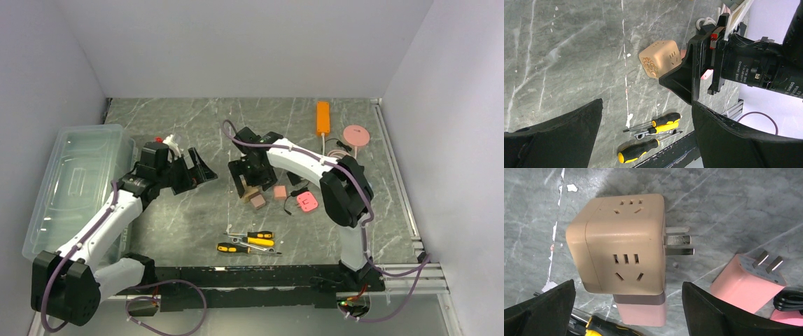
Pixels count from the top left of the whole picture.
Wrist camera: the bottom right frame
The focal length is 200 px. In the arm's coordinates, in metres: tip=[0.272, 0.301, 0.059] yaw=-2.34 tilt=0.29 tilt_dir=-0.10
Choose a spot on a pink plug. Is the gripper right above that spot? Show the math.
Pink plug: at (640, 309)
Spot straight below the gripper: (628, 285)
Error right in the picture ≈ 0.009 m
Error up in the picture ≈ -0.025 m
Picture right, in the arm's axes = (cos(yaw), sin(yaw)) = (cos(-2.34), sin(-2.34)) = (-0.696, -0.718)
Picture up, in the arm's axes = (-sin(yaw), cos(yaw)) = (0.718, -0.696)
Move = error right * picture right + error up * picture up = 0.009 * (-0.696, -0.718) + (-0.025) * (0.718, -0.696) = (-0.024, 0.011) m
Goal = tip + move = (0.272, 0.301) + (-0.024, 0.011) = (0.248, 0.312) m
Distance to move = sqrt((-0.024)^2 + 0.011^2) = 0.026 m
Lined up (within 0.02 m)? 0.026 >= 0.02, so no
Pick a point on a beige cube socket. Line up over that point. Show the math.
Beige cube socket: at (622, 242)
Spot straight below the gripper: (628, 285)
Error right in the picture ≈ 0.000 m
Error up in the picture ≈ 0.045 m
Picture right, in the arm's axes = (cos(yaw), sin(yaw)) = (cos(-2.34), sin(-2.34)) = (-0.696, -0.718)
Picture up, in the arm's axes = (-sin(yaw), cos(yaw)) = (0.718, -0.696)
Move = error right * picture right + error up * picture up = 0.000 * (-0.696, -0.718) + 0.045 * (0.718, -0.696) = (0.032, -0.031) m
Goal = tip + move = (0.272, 0.301) + (0.032, -0.031) = (0.304, 0.270) m
Distance to move = sqrt(0.032^2 + (-0.031)^2) = 0.045 m
Lined up before the move (within 0.02 m)? 0.045 >= 0.02, so no
